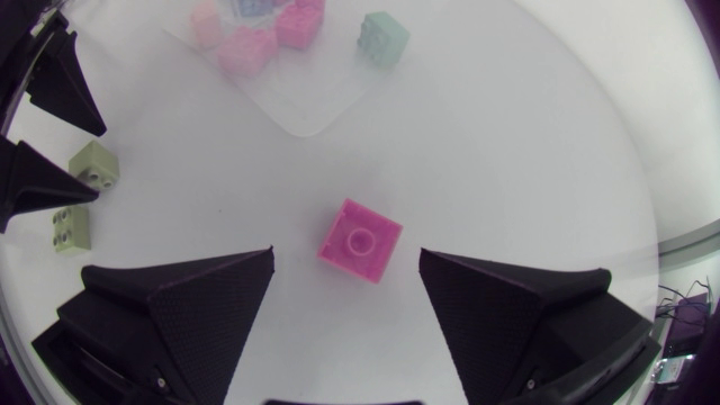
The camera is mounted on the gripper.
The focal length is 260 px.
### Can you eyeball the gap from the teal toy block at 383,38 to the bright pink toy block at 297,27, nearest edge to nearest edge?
Approximately 3.2 cm

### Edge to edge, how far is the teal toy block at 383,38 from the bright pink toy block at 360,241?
Approximately 11.2 cm

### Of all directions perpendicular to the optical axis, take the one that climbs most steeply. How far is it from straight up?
Approximately 72°

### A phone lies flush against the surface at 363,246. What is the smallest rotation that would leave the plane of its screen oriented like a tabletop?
Approximately 7°

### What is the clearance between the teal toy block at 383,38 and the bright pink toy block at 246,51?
Approximately 6.1 cm

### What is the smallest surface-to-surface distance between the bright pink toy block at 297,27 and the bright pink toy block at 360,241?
Approximately 12.4 cm

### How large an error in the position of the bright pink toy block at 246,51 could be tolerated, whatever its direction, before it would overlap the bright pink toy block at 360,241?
Approximately 10.7 cm

